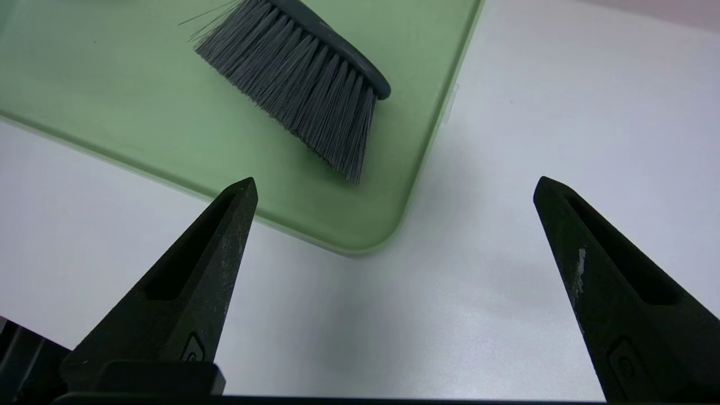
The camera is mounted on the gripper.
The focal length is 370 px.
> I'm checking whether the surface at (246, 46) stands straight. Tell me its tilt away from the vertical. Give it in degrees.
79 degrees
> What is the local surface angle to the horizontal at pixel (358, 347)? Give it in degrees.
0 degrees
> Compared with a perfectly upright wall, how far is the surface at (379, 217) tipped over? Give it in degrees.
89 degrees
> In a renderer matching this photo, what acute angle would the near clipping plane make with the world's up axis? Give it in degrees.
79 degrees
